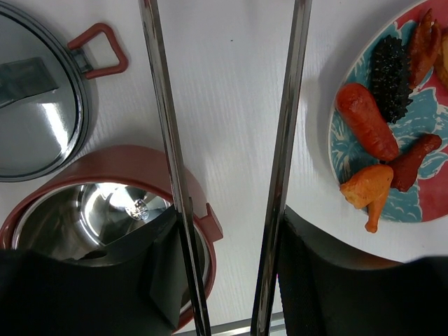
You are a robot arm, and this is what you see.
Compared with the jaws, is the plate seen at (423, 203) on the left or the right? Answer: right
The food seen at (407, 164) sits on which side of the fingers, left or right? Answer: right
In 3D, how far are the fingertips from the sausage seen at (357, 106), in inches? Leave out the unit. Answer: 5.3
